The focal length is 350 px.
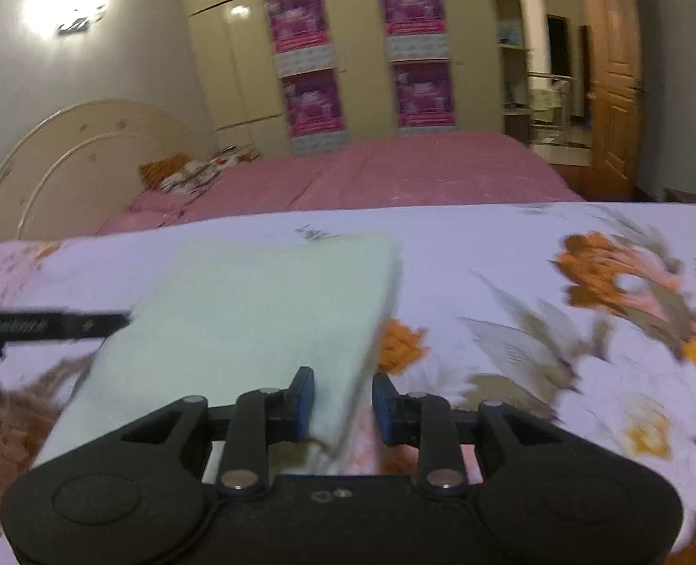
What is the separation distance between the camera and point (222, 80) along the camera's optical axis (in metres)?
2.035

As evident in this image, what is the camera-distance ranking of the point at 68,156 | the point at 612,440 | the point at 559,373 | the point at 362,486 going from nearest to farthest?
the point at 362,486 → the point at 612,440 → the point at 559,373 → the point at 68,156

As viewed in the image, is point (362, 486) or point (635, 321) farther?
point (635, 321)

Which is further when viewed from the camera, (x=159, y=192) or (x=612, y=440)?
(x=159, y=192)

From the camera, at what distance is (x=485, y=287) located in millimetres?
229

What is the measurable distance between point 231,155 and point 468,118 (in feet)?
5.297

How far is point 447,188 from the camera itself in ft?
3.478

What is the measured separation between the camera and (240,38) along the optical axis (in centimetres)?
184.7

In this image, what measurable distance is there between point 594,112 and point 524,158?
2.085m

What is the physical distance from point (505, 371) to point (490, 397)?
19mm

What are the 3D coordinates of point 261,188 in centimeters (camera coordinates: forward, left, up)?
(146.0, 37.4, 41.4)

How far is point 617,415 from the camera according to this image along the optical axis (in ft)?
0.426

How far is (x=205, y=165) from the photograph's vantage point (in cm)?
175.6

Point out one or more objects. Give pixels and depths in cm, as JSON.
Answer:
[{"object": "pink cover", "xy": [399, 176], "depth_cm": 120.0}, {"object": "bedspread", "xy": [469, 242], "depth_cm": 28.0}]

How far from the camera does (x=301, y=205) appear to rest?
3.604 feet

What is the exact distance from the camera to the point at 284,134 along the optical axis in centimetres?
225.1

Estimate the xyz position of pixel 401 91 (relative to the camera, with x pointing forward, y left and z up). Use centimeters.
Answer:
(201.6, -34.5, 125.0)

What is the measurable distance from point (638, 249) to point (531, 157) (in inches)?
50.78
